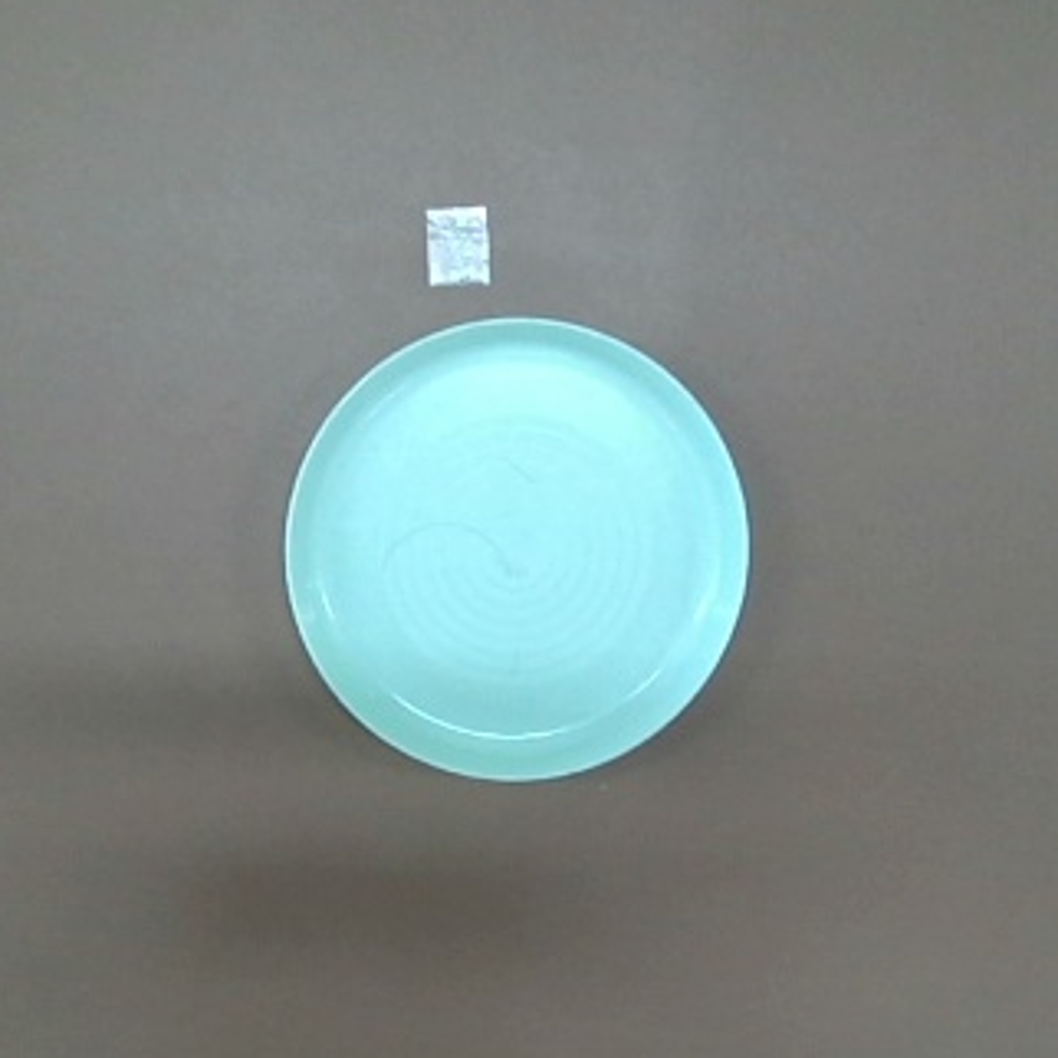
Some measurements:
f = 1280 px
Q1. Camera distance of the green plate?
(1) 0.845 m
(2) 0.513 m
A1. 2

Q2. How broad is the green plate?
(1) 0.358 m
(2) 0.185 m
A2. 2

